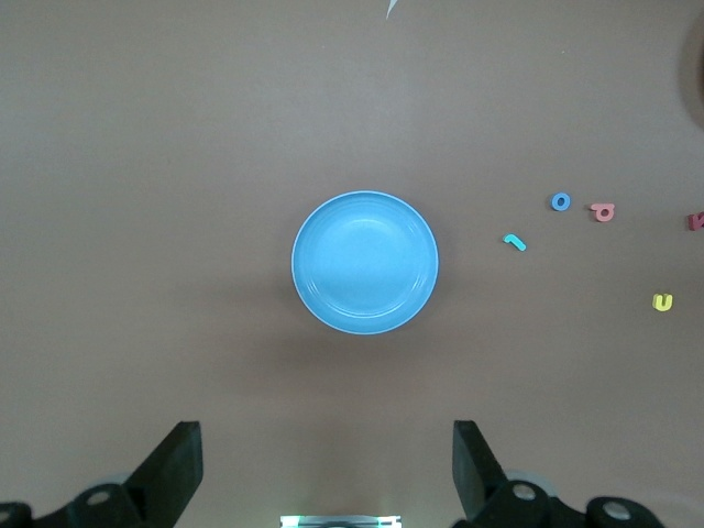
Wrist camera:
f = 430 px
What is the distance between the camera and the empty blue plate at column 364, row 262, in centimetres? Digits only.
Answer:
59.1
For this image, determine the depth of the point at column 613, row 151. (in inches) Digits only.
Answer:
22.6
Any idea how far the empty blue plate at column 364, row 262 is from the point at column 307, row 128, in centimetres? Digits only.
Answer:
19.5
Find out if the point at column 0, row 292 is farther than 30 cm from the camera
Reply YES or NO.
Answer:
YES
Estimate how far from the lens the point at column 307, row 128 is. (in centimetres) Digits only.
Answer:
56.2
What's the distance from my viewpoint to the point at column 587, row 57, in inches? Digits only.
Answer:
21.7
